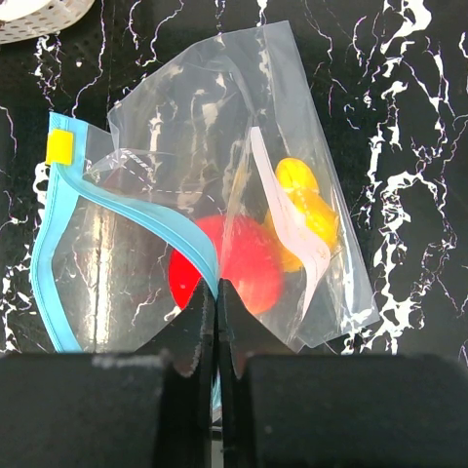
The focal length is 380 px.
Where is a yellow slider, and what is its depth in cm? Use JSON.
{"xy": [59, 147], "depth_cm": 16.0}
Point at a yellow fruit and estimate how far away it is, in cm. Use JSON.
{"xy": [304, 210], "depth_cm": 28.2}
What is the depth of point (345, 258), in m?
0.332
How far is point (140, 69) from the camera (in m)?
0.327
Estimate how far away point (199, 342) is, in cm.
8.6
